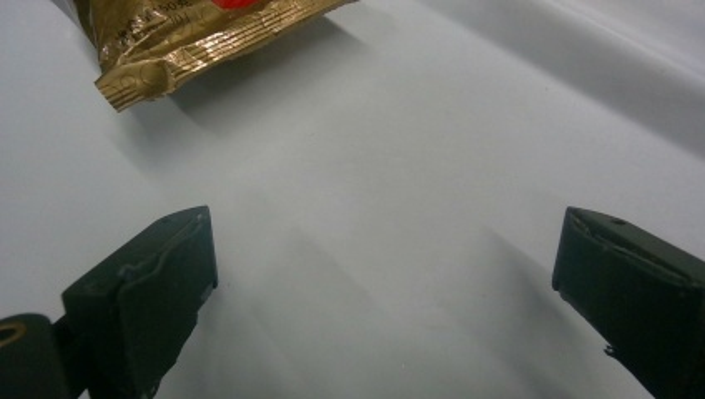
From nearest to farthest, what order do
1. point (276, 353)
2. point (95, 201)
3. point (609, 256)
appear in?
point (609, 256), point (276, 353), point (95, 201)

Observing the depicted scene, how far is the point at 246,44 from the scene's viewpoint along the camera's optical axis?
11.9 cm

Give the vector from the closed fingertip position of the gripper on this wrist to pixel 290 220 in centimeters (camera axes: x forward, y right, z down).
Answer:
(1.1, -3.0, 0.1)

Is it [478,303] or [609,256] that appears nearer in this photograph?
[609,256]

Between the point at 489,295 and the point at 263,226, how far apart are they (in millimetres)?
76

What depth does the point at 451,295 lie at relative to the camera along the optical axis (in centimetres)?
11.2

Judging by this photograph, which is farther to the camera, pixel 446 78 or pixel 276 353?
pixel 446 78

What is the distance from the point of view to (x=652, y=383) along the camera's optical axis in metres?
0.064

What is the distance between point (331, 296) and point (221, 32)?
3.62 inches

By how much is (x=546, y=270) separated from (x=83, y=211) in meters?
0.158

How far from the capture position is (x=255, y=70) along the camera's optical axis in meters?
0.151

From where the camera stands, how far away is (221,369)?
4.13 inches

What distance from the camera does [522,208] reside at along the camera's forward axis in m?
0.123

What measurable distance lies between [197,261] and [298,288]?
41 mm

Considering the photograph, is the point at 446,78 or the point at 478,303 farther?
the point at 446,78

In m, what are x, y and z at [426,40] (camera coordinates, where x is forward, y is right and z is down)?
(0.155, 0.032, -0.068)

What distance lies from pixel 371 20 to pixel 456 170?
0.267 feet

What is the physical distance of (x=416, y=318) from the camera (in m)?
0.109

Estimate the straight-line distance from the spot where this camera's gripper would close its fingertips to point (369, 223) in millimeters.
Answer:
10

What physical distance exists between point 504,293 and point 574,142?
6.5 cm

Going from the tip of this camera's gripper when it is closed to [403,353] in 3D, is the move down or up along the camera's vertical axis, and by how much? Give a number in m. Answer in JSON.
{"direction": "down", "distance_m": 0.039}

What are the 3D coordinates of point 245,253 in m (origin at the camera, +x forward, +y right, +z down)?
(0.119, -0.035, 0.018)

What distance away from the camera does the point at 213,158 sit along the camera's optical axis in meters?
0.134

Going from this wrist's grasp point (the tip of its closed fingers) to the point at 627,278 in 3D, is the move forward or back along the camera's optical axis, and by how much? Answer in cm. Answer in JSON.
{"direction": "back", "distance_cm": 4.6}

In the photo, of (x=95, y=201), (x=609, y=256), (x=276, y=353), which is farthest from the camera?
(x=95, y=201)

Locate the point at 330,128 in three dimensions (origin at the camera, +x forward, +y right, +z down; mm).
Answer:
(138, -8, -27)

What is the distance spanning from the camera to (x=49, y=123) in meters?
0.143
